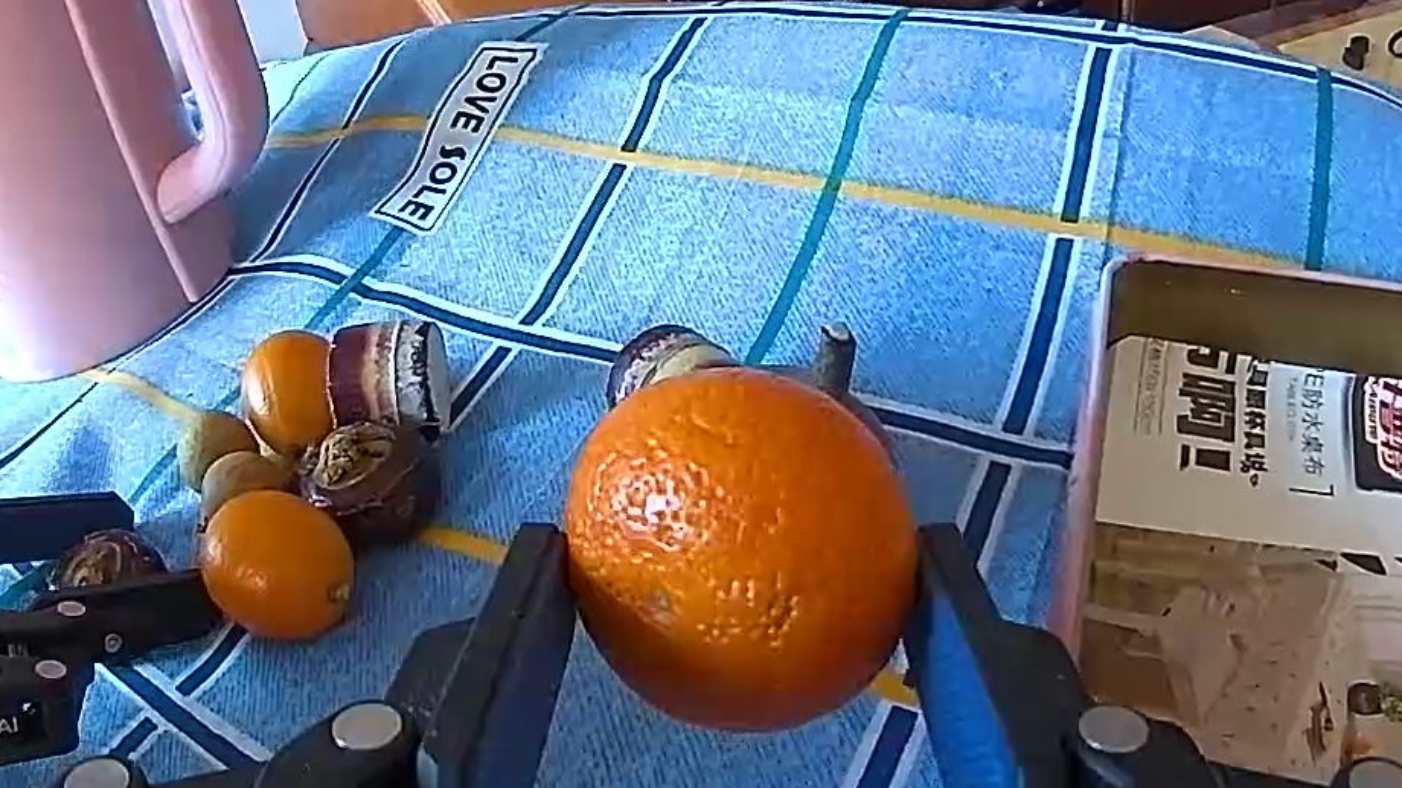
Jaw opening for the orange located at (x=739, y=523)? 4.1cm
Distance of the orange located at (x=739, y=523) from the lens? 10.3cm
